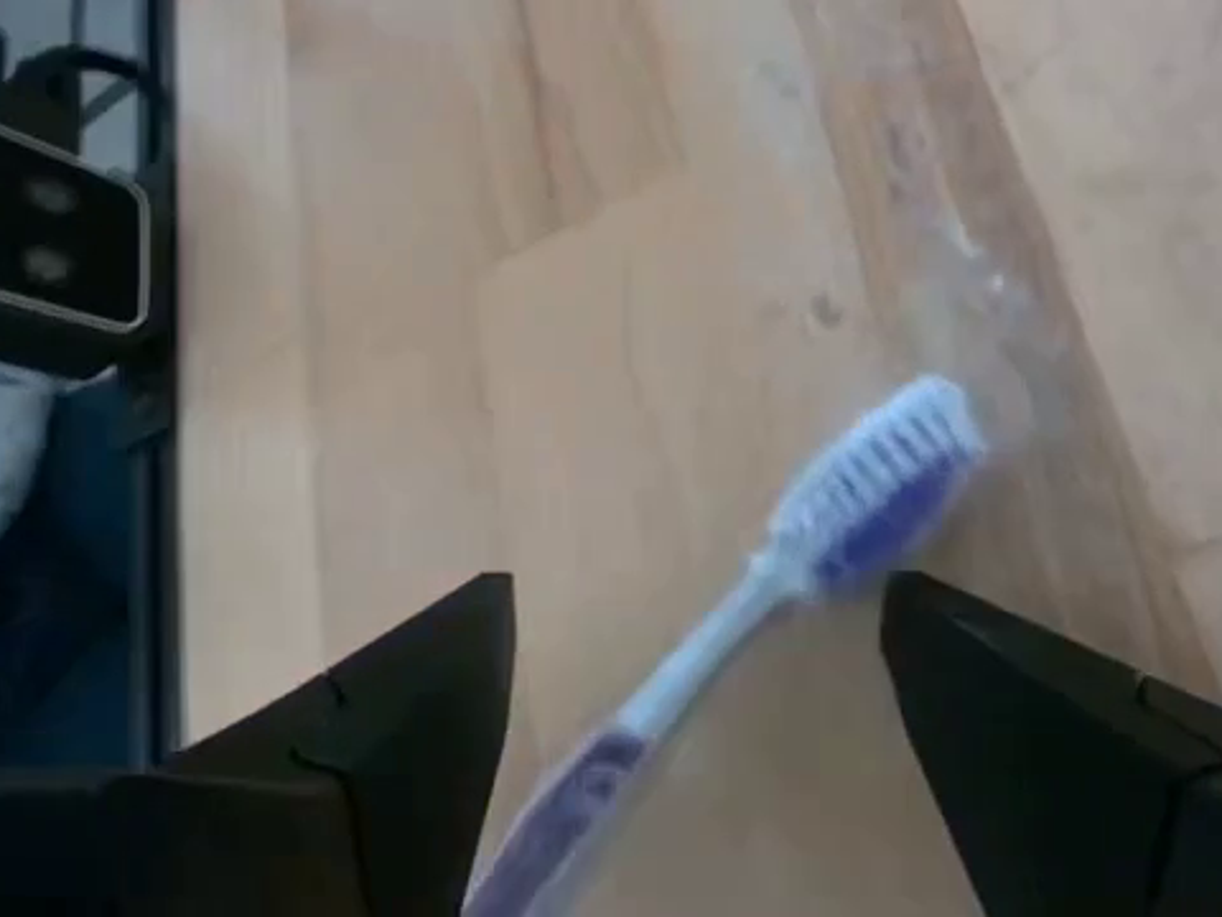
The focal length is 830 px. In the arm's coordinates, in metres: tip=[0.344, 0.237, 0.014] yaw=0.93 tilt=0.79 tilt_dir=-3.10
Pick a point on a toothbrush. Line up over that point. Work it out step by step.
Toothbrush: at (866, 497)
Spot straight below the gripper: (732, 605)
Gap right in the picture ~ 0.021 m
Gap up in the picture ~ 0.013 m
Picture right, in the arm's axes = (cos(yaw), sin(yaw)) = (cos(0.93), sin(0.93)) = (0.598, 0.802)
Picture up, in the arm's axes = (-sin(yaw), cos(yaw)) = (-0.802, 0.598)
Move = gap right * picture right + gap up * picture up = 0.021 * (0.598, 0.802) + 0.013 * (-0.802, 0.598) = (0.002, 0.025) m
Target = tip + move = (0.344, 0.237) + (0.002, 0.025) = (0.346, 0.262) m
Distance to move = sqrt(0.002**2 + 0.025**2) = 0.025 m
Lined up before moving (within 0.02 m)? 0.025 >= 0.02, so no
